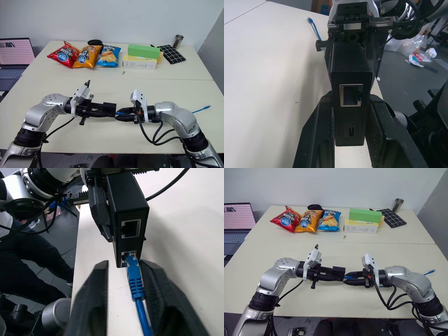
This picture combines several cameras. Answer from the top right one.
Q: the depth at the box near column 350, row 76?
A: 6.8 centimeters
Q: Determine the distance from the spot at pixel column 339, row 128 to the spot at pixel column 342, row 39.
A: 10.1 centimeters
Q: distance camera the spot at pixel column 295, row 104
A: 22.4 centimeters
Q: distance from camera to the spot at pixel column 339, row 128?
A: 8.1 centimeters
